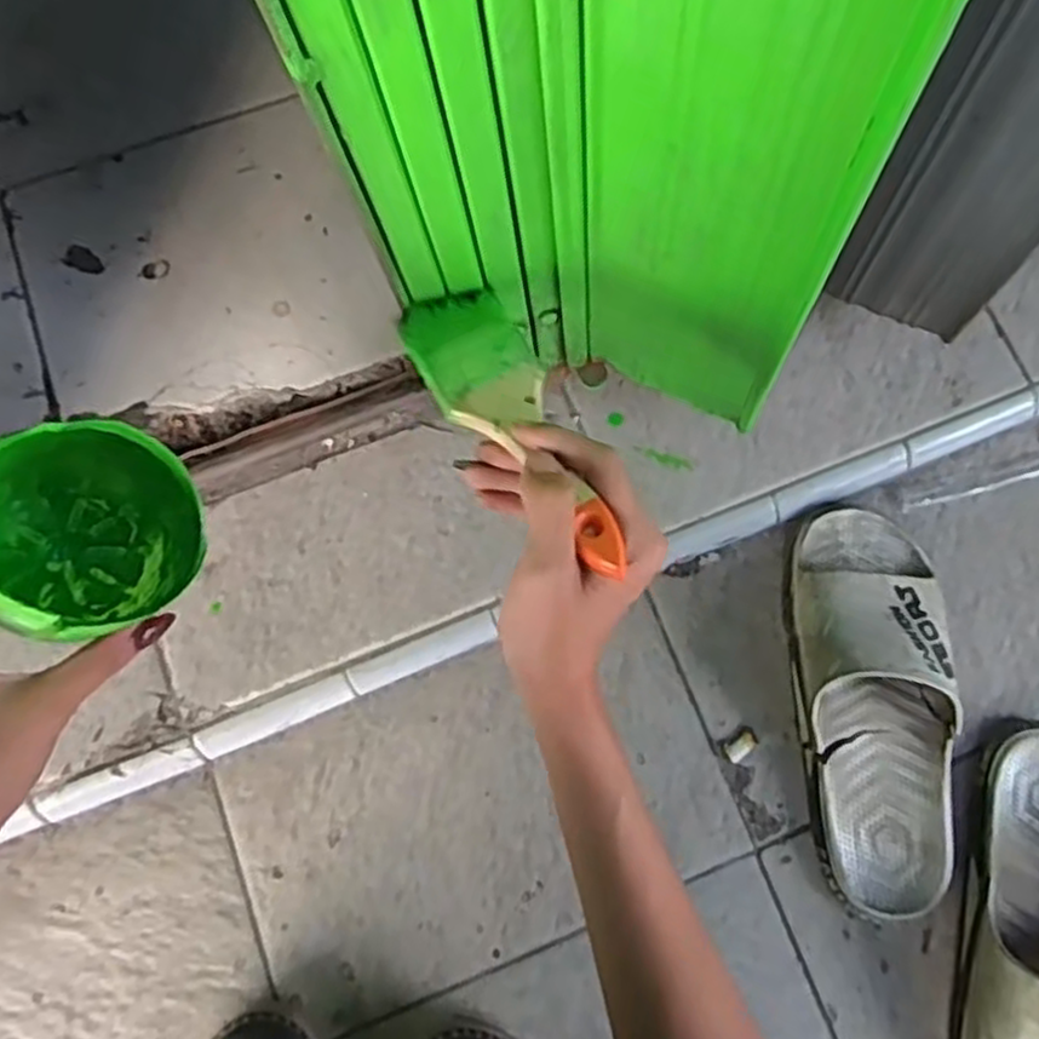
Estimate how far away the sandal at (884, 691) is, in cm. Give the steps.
Edge pixels: (850, 508), (908, 921)
Physical span parallel to the image plane: about 25.7 cm
Span in the image = sqrt((908 - 850)^2 + (921 - 508)^2) = 417 px
Focal length: about 880 px
Depth = focal length * physical span / span in the image = 880 * 25.7 / 417 = 54.2 cm
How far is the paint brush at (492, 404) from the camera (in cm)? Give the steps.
Edge pixels: (437, 299), (615, 580)
Physical span parallel to the image plane: about 14.8 cm
Span in the image = sqrt((615 - 437)^2 + (580 - 299)^2) = 333 px
Depth = focal length * physical span / span in the image = 880 * 14.8 / 333 = 39.1 cm
